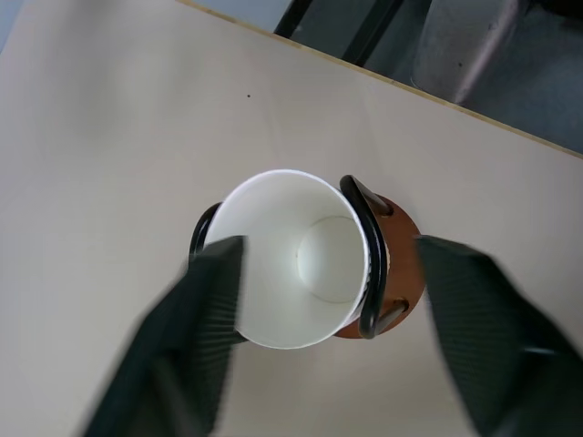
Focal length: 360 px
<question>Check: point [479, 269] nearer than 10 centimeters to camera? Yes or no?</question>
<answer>yes</answer>
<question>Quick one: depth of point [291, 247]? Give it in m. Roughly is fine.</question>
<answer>0.22 meters</answer>
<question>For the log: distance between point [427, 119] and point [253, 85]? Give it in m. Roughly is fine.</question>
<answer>0.15 meters</answer>
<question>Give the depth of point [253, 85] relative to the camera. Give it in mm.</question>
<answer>303 millimeters</answer>
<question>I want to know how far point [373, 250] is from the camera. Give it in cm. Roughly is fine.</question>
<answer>14 centimeters</answer>
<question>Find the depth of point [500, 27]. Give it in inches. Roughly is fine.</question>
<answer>14 inches</answer>
